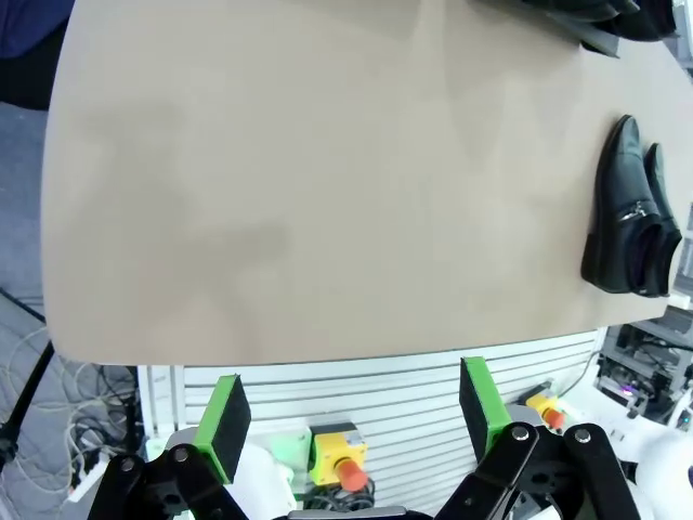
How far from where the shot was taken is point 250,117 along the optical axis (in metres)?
0.28

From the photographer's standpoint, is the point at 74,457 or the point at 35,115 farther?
the point at 74,457

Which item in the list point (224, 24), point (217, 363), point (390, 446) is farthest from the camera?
point (390, 446)

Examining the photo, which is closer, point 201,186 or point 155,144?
point 155,144

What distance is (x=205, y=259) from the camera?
0.30m

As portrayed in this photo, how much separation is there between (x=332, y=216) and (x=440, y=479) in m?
0.69

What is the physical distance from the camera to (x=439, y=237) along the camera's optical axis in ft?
1.27

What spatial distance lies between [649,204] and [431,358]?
16.54 inches

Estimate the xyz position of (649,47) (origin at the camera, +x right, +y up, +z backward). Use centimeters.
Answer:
(55.6, 40.8, -48.4)

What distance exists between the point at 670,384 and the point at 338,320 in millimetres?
2613

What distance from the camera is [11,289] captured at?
0.93 m

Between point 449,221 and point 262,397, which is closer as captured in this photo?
point 449,221

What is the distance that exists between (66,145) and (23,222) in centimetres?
105.6

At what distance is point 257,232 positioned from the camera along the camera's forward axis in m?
0.31

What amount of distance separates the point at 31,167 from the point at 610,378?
3374 mm

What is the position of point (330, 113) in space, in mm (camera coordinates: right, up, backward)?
(-15, 126, -305)

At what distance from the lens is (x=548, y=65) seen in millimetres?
389

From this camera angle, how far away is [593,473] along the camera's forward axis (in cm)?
7.4

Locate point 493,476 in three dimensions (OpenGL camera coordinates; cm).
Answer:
(3.5, -5.0, -8.0)

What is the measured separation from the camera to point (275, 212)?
1.017ft

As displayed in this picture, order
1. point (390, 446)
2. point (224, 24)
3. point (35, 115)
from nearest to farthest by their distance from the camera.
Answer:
point (224, 24) < point (390, 446) < point (35, 115)

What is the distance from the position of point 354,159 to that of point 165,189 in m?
0.16

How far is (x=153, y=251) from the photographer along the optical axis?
0.28 meters
